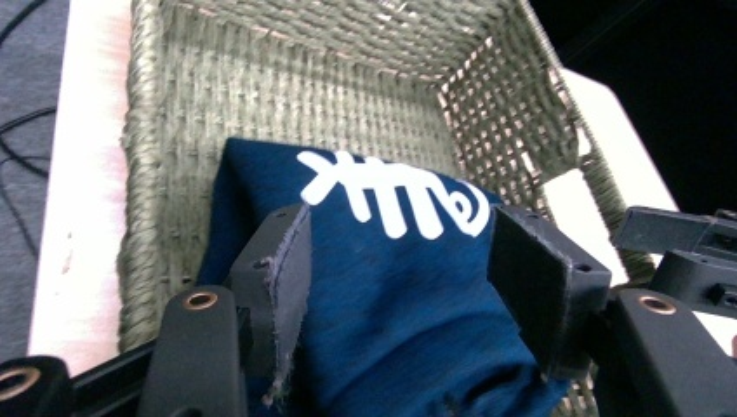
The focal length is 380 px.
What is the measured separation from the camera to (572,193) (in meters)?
0.461

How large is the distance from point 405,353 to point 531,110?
0.216 m

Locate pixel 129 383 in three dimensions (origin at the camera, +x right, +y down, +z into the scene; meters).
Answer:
(-0.040, 0.029, 0.062)

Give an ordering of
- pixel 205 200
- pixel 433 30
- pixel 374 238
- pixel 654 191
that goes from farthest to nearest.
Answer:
pixel 654 191 > pixel 433 30 > pixel 205 200 > pixel 374 238

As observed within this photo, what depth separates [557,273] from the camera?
0.247 feet

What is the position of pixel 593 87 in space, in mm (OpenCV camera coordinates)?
(395, -213, 658)

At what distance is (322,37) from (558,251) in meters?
0.282

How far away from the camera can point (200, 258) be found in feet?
0.678

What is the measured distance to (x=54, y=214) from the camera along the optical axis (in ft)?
0.600

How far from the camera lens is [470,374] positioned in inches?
6.13

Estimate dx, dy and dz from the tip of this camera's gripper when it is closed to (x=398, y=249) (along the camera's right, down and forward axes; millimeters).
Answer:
(6, 13, 78)

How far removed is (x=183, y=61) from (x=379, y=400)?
23.5 cm

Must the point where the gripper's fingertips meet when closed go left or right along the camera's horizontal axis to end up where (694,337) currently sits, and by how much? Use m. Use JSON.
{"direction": "right", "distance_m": 0.041}

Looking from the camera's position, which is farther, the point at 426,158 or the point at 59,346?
the point at 426,158

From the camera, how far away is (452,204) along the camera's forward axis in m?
0.227

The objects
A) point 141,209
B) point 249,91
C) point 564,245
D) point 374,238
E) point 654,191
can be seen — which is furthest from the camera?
point 654,191

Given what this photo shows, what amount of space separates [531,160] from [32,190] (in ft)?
3.165

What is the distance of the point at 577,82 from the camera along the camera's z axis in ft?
2.073

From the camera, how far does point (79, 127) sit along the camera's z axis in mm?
204

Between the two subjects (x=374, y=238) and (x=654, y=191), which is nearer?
(x=374, y=238)

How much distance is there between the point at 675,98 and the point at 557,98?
1.493 metres

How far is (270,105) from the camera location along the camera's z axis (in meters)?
0.270

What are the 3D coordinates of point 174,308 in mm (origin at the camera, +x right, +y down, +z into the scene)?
(-34, 17, 65)

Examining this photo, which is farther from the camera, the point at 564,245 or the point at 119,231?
the point at 119,231

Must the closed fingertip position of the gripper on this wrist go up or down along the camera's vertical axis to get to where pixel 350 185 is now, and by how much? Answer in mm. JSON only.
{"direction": "up", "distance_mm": 20}

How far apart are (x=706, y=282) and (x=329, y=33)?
0.285 metres

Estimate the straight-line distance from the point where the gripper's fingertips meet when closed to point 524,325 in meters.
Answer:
0.042
